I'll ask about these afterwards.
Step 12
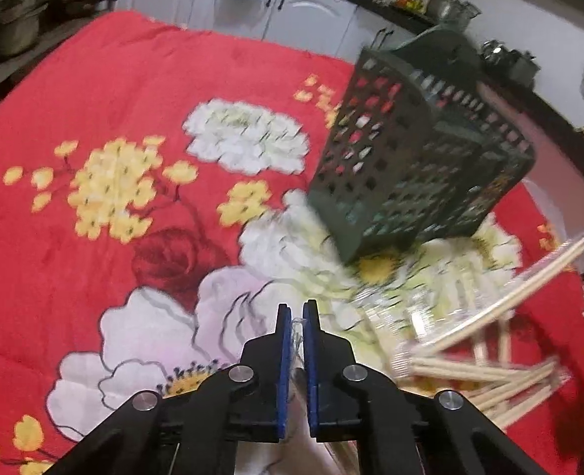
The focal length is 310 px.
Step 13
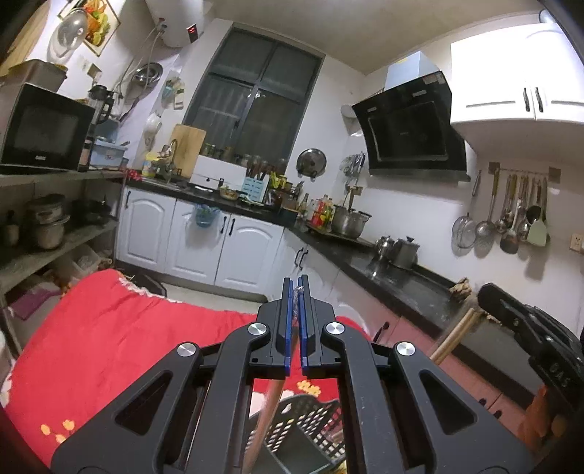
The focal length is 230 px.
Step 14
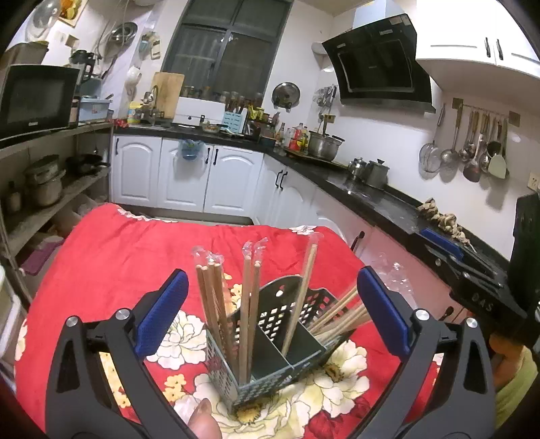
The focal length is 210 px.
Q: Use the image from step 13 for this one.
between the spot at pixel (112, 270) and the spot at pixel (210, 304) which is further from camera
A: the spot at pixel (210, 304)
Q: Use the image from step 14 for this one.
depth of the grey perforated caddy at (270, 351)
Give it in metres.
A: roughly 0.193 m
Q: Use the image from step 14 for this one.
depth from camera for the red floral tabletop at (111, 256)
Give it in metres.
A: roughly 0.338 m
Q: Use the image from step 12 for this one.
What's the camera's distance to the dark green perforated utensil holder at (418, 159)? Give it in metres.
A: roughly 0.152 m
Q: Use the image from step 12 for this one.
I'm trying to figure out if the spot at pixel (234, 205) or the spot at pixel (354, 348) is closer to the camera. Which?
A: the spot at pixel (354, 348)
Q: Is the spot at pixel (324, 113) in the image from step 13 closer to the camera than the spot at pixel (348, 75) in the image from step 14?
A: no
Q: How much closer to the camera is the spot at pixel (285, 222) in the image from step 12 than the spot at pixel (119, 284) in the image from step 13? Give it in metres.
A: 0.237 m
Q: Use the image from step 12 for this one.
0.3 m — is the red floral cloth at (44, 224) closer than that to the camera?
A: yes
